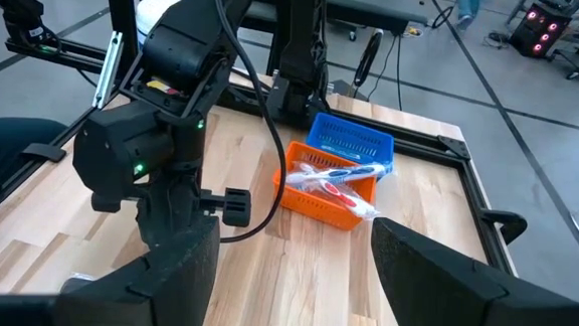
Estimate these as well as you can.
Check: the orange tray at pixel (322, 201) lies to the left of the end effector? Nope
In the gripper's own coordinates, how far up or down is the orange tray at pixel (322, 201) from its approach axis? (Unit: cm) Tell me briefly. You'd move 14.9 centimeters down.
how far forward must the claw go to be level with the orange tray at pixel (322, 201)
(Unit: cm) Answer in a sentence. Depth-wise, along the approach, the orange tray at pixel (322, 201) lies in front of the fingers by 33.7 centimeters.
